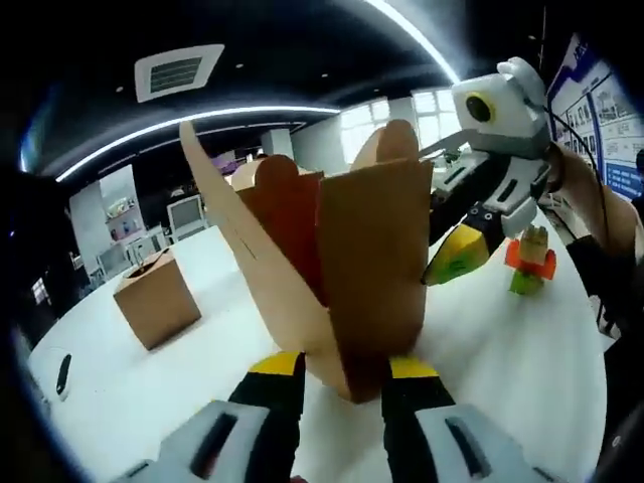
In the comparison between pixel (234, 121) and the white table at (502, 352), the closer to the camera is the white table at (502, 352).
The white table at (502, 352) and pixel (434, 116) are 16.1 ft apart.
For pixel (445, 198) versus pixel (434, 116), the deeper object is pixel (434, 116).
Pixel (317, 129) sits 17.0 ft from the camera.
Comparing pixel (271, 114) with pixel (387, 345), the nearer to the camera is pixel (387, 345).
The estimated depth of pixel (368, 343) from the camera is 0.3 ft.
